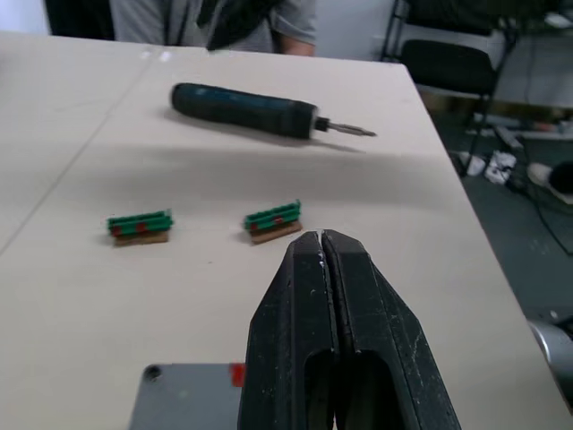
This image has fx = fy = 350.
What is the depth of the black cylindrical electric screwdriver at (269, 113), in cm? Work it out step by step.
True size ≈ 23.6 cm
Edges: (171, 95), (374, 133)
Size in pixels = √((374 − 171)² + (133 − 95)²) = 207 px
Distance from the camera = focal length × true size / size in pixels = 350 × 23.6 / 207 = 39.9 cm
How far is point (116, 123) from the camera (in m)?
0.390
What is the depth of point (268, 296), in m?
0.070
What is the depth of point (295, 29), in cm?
77.8
